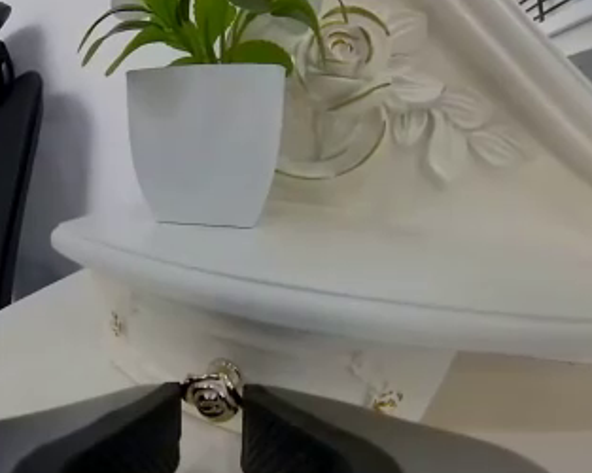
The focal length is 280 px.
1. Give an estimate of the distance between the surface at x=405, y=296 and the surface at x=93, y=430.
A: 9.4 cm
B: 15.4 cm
A: 9.4 cm
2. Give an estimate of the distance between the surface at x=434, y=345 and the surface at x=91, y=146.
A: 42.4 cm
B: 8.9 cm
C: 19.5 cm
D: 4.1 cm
A: 42.4 cm
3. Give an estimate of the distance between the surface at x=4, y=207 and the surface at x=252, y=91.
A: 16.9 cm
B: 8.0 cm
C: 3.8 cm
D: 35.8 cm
D: 35.8 cm
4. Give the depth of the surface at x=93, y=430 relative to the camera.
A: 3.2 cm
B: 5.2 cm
B: 5.2 cm
